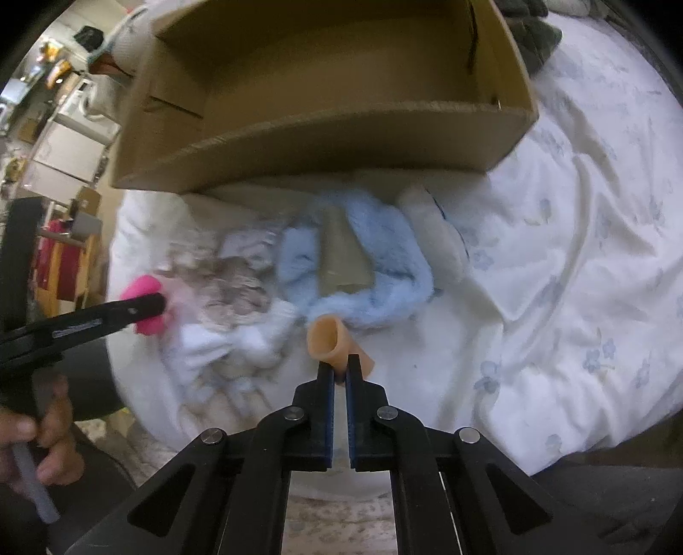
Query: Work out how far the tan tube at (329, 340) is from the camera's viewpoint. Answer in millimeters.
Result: around 120 mm
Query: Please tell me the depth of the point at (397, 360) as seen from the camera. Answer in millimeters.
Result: around 149 mm
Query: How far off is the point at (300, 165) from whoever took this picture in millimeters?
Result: around 158 mm
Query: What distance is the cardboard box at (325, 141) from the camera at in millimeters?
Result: around 116 mm
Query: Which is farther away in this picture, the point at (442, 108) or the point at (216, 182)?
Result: the point at (216, 182)
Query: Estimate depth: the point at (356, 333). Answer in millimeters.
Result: around 158 mm
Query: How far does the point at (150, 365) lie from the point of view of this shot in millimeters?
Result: around 207 mm
